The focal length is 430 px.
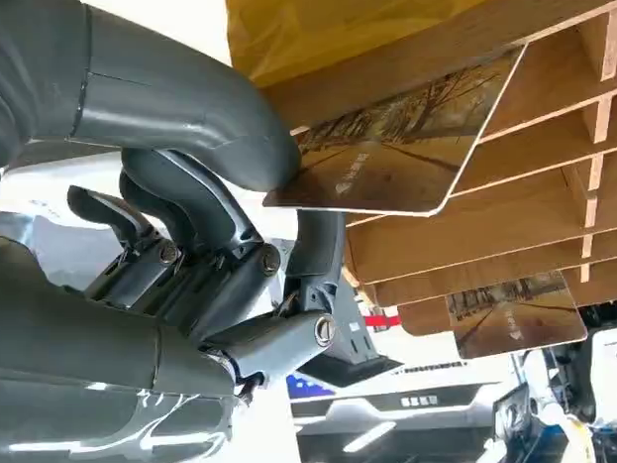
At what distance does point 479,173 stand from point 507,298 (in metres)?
0.082

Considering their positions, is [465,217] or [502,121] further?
[465,217]

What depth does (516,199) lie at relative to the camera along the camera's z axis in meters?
0.193

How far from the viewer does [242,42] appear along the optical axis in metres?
0.147

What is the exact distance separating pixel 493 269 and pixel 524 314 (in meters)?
0.025

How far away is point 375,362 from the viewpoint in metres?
1.538

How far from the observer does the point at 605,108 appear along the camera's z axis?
0.131 metres

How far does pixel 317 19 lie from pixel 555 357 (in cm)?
221.0

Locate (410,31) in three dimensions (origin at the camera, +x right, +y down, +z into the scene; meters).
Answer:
(0.030, -0.060, 0.129)

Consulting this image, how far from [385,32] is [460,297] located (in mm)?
140

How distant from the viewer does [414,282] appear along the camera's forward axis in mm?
227

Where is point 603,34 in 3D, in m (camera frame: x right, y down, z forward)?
(0.077, -0.051, 0.113)

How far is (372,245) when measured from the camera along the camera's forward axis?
0.702 ft

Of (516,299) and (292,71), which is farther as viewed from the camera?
(516,299)

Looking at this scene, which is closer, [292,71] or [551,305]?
[292,71]

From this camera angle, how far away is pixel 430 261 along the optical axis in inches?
7.90

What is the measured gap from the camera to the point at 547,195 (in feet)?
0.619

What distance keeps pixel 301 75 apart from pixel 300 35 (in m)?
0.013

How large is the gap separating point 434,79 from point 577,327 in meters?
0.136

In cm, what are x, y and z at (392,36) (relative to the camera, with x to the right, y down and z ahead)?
(2.5, -5.9, 13.1)

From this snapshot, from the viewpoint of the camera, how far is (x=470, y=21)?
120mm
